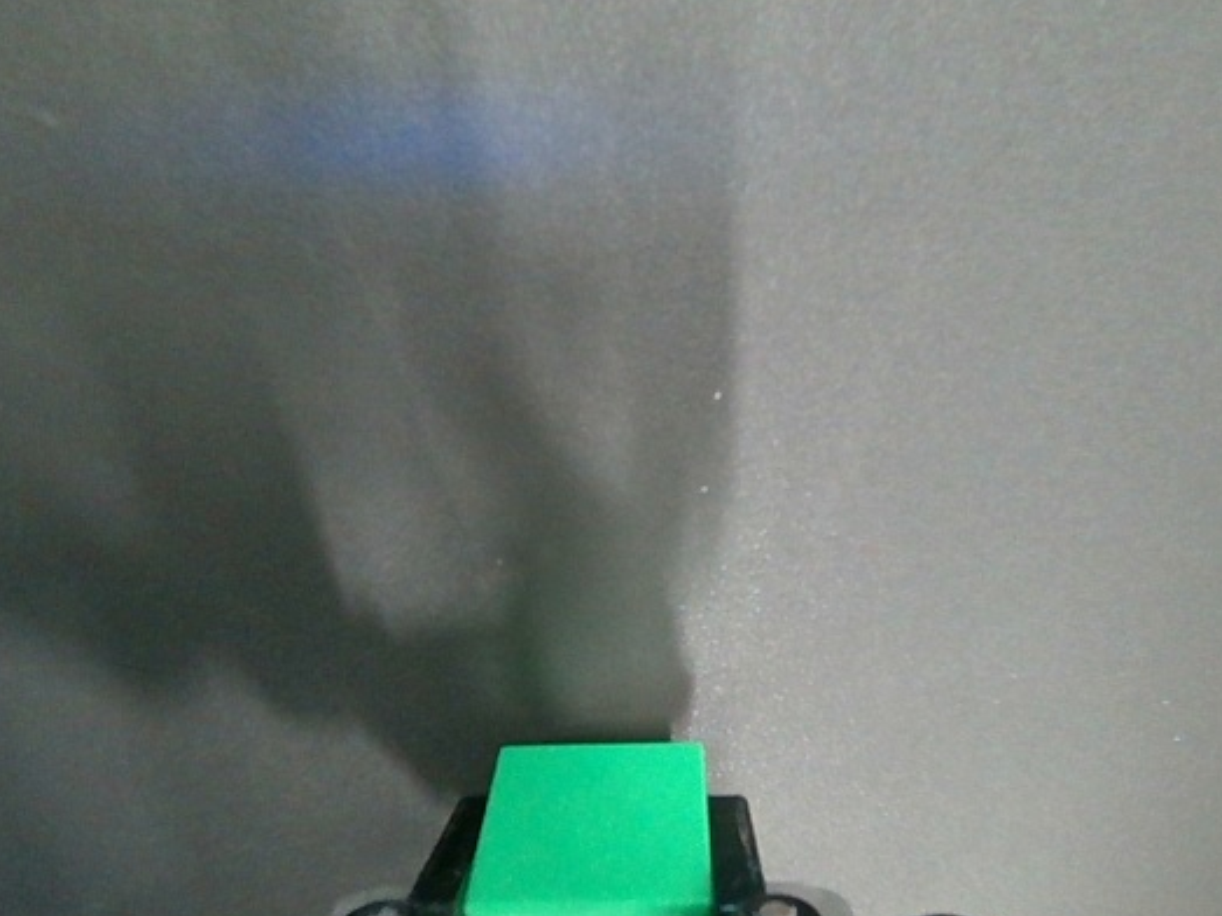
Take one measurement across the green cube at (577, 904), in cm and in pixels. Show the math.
Actual size ≈ 3.5 cm
Edge pixels: (458, 907), (715, 902)
Size in the image = √((715 - 458)² + (907 - 902)²) = 257 px
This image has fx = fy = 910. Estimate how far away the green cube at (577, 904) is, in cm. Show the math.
Distance from the camera = focal length × actual size / size in the image = 910 × 3.5 / 257 = 12.4 cm
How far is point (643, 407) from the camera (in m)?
0.14
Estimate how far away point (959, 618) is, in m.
0.18
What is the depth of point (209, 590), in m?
0.14
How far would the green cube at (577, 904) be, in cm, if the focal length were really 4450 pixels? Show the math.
Distance from the camera = focal length × actual size / size in the image = 4450 × 3.5 / 257 = 60.6 cm
